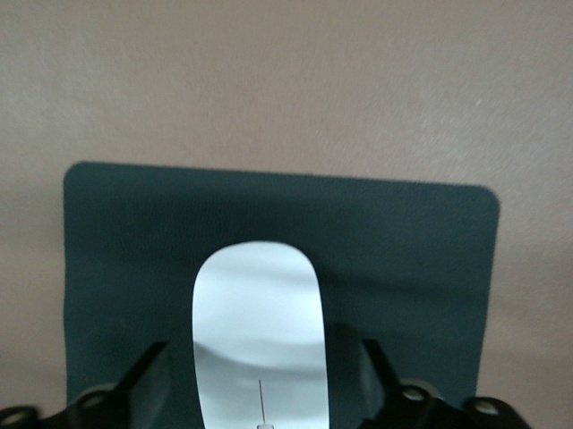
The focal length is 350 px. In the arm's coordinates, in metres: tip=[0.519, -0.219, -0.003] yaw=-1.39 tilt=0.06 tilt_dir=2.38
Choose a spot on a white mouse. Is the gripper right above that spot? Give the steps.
White mouse: at (260, 332)
Spot straight below the gripper: (267, 349)
Gap right in the image: about -0.002 m
Gap up in the image: about 0.011 m
Image right, in the arm's axes = (cos(yaw), sin(yaw)) = (cos(-1.39), sin(-1.39)) = (0.180, -0.984)
Image up, in the arm's axes = (-sin(yaw), cos(yaw)) = (0.984, 0.180)
Move = gap right * image right + gap up * image up = -0.002 * (0.180, -0.984) + 0.011 * (0.984, 0.180) = (0.010, 0.004) m
New position = tip + move = (0.519, -0.219) + (0.010, 0.004) = (0.529, -0.215) m
Length of the move = sqrt(0.010^2 + 0.004^2) = 0.011 m
Lined up (within 0.02 m)? 0.011 < 0.02, so yes
